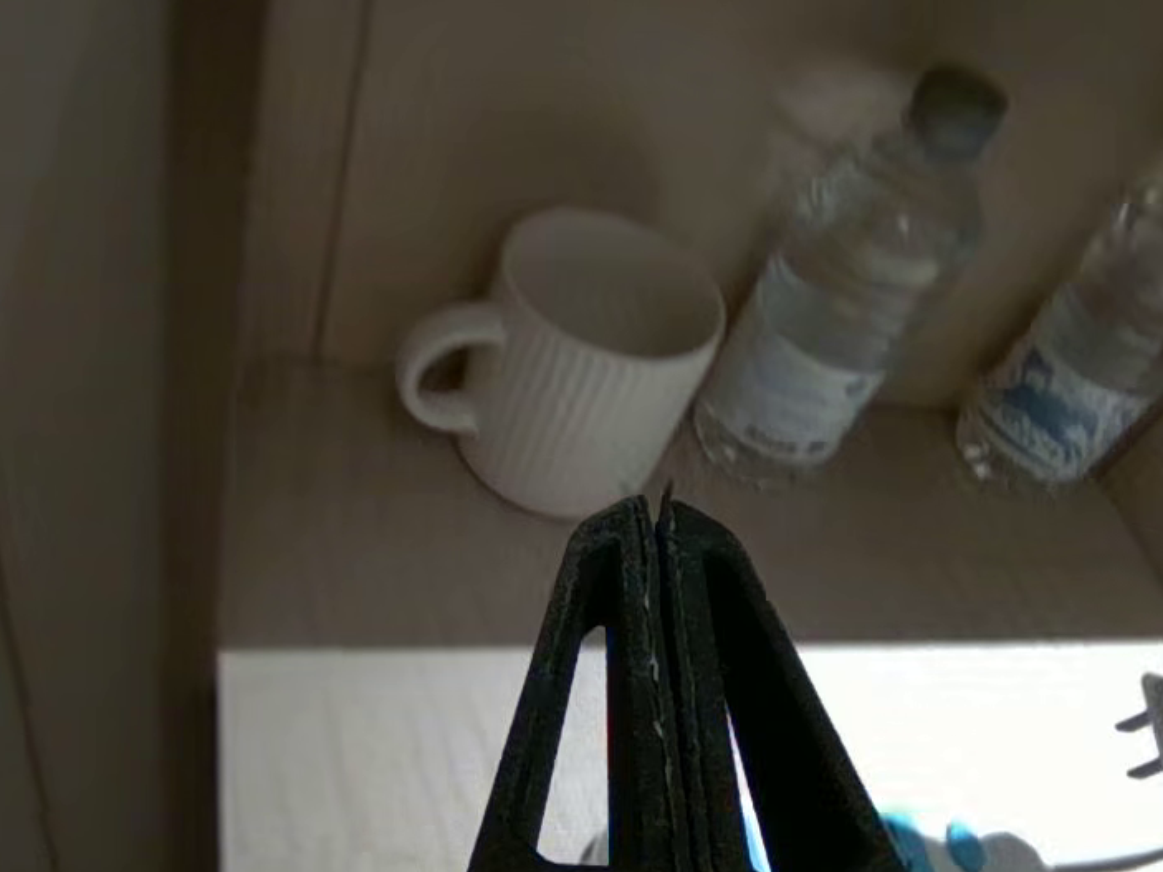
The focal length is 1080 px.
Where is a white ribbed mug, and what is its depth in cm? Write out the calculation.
Pixel: (543, 434)
Edge pixels: (472, 467), (678, 247)
Size in pixels = sqrt((678 - 472)^2 + (467 - 247)^2) = 301 px
Actual size ≈ 12.4 cm
Depth = focal length * actual size / size in pixels = 1080 * 12.4 / 301 = 44.5 cm
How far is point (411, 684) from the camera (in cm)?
39.1
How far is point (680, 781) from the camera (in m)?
0.088
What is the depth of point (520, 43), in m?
0.382
